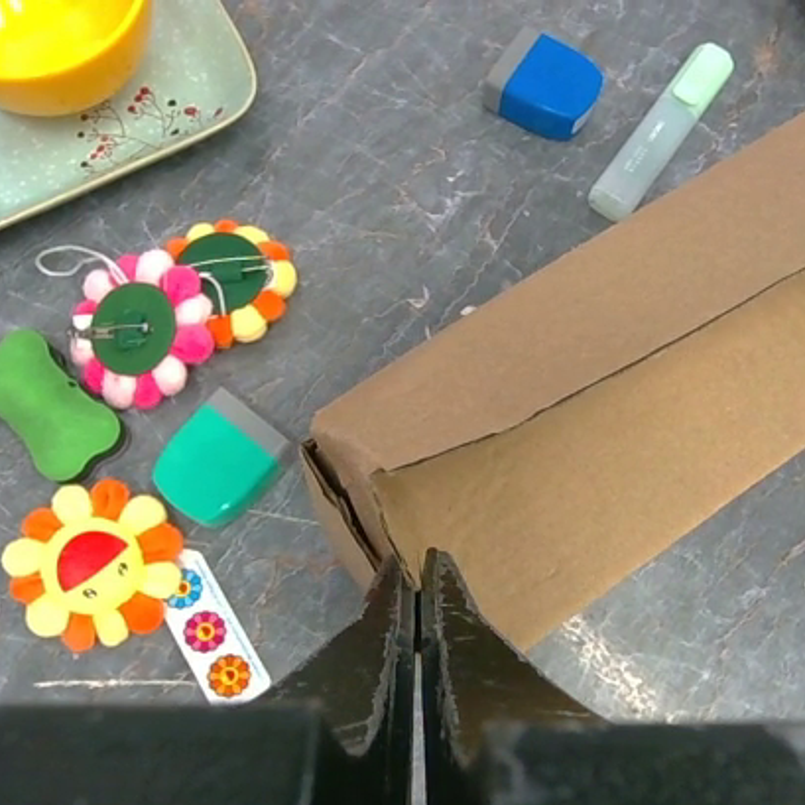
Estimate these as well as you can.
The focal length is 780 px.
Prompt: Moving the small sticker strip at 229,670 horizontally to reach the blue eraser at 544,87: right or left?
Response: right

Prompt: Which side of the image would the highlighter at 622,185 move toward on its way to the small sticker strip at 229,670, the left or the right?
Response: left

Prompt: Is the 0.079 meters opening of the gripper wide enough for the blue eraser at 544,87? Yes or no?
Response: yes

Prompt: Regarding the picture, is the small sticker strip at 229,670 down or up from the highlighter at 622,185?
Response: down

